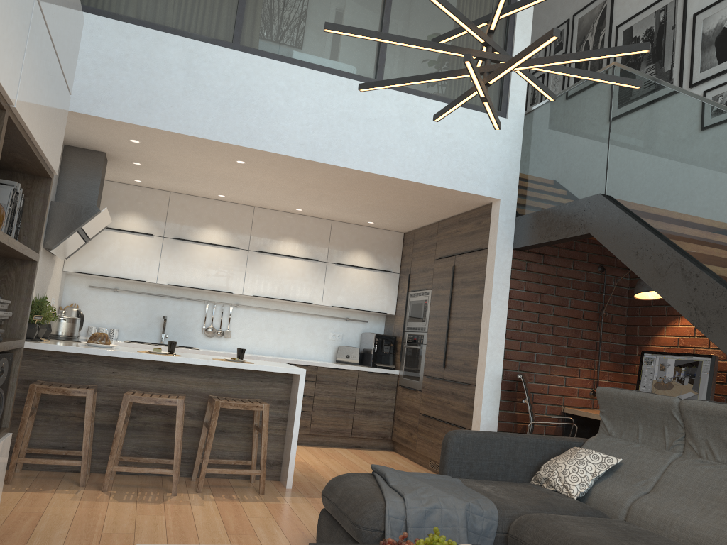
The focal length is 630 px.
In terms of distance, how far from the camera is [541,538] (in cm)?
260

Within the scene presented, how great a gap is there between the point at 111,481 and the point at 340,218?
11.8 ft

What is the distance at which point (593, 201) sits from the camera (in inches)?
171

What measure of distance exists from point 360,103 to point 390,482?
118 inches

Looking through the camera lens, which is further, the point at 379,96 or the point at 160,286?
the point at 160,286

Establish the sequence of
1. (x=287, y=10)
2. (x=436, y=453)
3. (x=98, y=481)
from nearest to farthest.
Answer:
(x=98, y=481) → (x=287, y=10) → (x=436, y=453)

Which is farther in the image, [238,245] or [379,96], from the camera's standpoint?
[238,245]

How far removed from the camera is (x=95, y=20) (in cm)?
431

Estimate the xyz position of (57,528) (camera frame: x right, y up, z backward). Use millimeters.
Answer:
(-1521, -1271, -3126)

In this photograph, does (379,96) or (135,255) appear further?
(135,255)

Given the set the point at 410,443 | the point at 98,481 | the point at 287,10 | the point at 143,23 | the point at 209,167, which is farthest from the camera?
the point at 410,443

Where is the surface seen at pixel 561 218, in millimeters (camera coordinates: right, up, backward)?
(1466, 401, -4653)

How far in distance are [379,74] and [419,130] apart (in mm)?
548

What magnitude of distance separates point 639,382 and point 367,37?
13.2ft

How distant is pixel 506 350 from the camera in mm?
5150

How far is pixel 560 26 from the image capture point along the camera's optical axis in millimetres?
7209

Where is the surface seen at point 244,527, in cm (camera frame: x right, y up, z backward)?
(-66, -141, -348)

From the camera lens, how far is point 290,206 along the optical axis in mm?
6456

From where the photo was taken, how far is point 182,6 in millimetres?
4556

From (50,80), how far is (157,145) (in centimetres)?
235

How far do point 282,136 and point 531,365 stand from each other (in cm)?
273

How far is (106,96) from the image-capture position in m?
4.30

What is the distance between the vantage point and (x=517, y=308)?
521 centimetres
